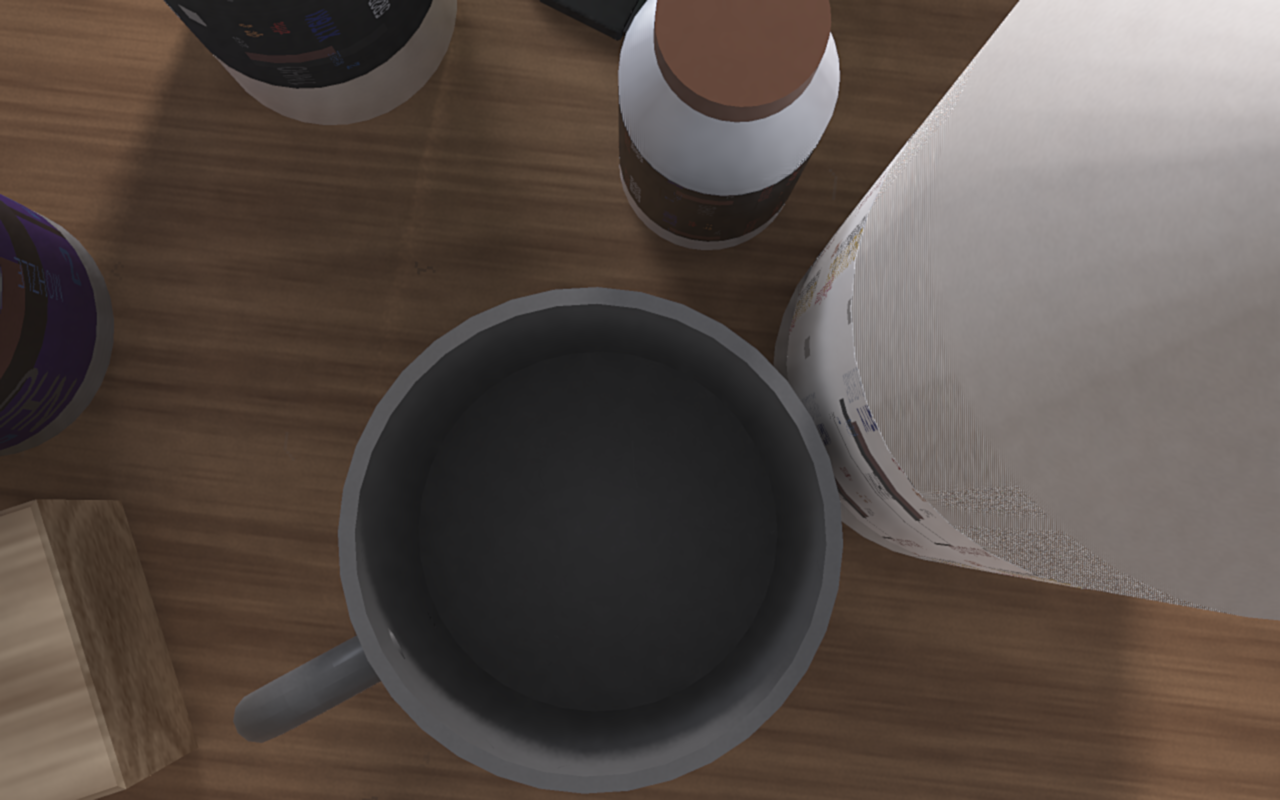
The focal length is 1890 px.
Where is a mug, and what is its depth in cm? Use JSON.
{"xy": [580, 545], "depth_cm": 44.4}
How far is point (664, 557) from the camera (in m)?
0.445
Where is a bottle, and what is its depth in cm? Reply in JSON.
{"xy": [722, 112], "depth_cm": 32.5}
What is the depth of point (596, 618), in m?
0.444
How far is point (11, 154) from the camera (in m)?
0.452
